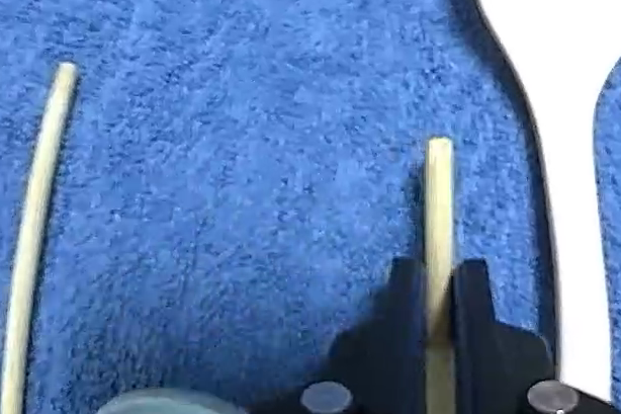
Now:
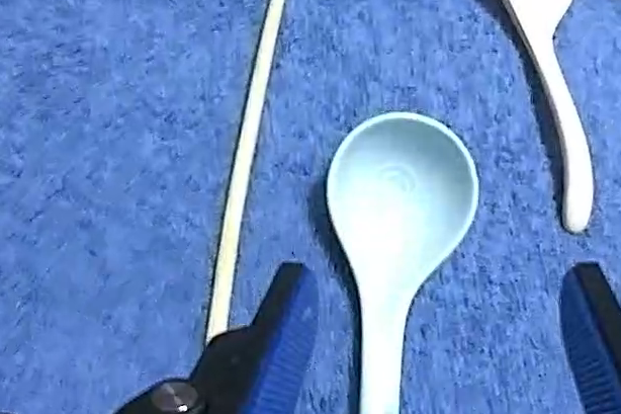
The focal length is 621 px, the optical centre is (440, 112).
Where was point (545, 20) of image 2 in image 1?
[579, 65]
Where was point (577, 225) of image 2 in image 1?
out of view
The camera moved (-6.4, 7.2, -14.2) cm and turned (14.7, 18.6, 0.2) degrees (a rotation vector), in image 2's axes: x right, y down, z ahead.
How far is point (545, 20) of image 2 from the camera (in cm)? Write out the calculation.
Match in image 1: (579, 65)
Lens distortion: small
Corrected for the turn = (579, 65) rotated by (-14.7, -18.6, -0.2) degrees = (374, 226)
Shift in y = 226 - 20 = 206 px
Pixels from centre = 226 - 112 = 114 px
Depth = (focal length × move down - pixels from centre × move ahead) / shift = (621 × 7.2 - 114 × (-14.2)) / 206 = (4471.2 - (-1618.8)) / 206 = 6090 / 206 = 29.6 cm
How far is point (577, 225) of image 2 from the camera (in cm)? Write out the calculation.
Match in image 1: out of view, so can't triangulate
Estimated depth ≈ 24.5 cm
